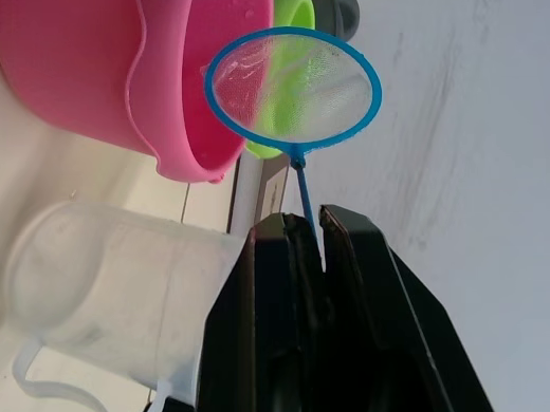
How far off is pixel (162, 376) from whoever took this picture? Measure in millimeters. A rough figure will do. Approximately 212 millimeters.
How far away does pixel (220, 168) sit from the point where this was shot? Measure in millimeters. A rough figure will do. Approximately 205 millimeters.
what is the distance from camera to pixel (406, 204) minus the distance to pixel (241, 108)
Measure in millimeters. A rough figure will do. Approximately 569 millimeters.
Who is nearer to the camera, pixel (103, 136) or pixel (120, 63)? Pixel (120, 63).
